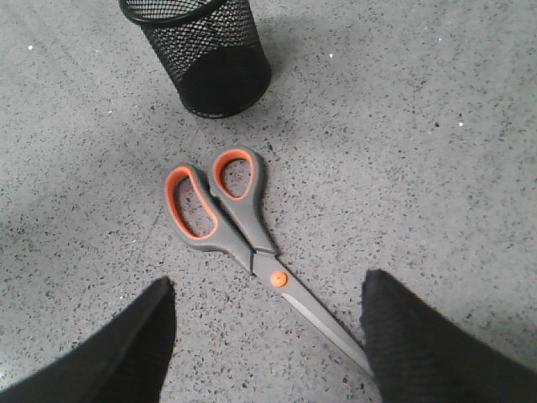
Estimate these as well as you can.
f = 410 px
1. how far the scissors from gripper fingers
155 mm
